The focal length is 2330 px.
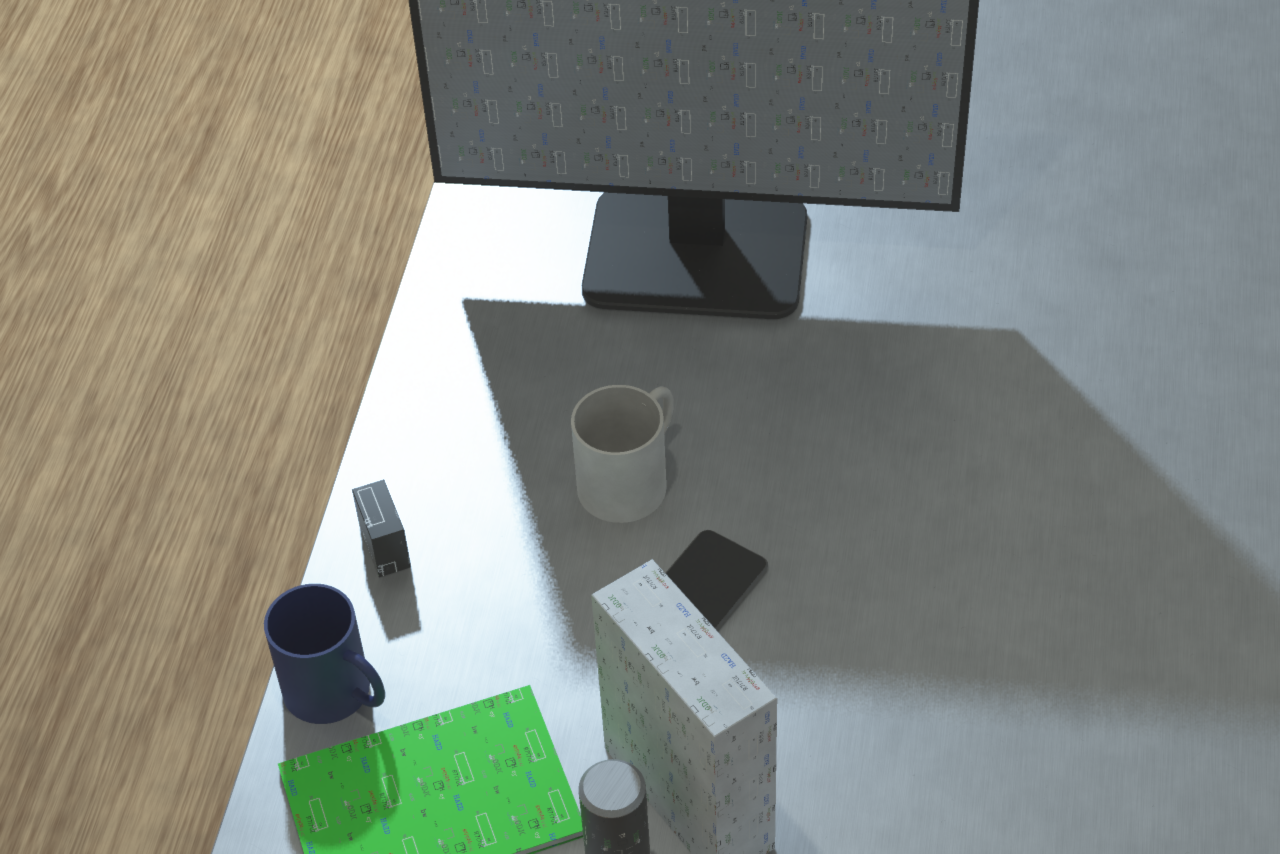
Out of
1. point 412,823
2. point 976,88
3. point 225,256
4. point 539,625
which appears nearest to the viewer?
point 412,823

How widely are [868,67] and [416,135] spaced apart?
4.739 feet

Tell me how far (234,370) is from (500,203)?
874mm

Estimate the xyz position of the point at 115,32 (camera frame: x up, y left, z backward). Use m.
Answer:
(0.623, 0.828, -3.680)

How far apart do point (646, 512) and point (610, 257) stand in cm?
33.1

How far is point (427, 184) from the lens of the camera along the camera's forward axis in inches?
134.96

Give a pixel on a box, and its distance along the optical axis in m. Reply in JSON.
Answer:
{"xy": [686, 715], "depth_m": 1.777}

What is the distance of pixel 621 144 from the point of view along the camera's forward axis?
2.276m

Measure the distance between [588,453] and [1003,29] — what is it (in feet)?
2.681

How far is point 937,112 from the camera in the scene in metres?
2.197

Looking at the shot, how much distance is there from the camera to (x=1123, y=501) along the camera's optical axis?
7.084 ft

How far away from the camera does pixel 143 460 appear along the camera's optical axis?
122.14 inches

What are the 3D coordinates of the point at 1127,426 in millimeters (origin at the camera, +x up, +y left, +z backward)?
(0, -464, -2218)

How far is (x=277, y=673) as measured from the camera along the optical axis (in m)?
2.003

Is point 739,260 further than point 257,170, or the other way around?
point 257,170

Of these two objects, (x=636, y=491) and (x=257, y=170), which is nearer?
(x=636, y=491)

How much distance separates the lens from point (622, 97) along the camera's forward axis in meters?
2.229

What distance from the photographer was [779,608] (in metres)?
2.094
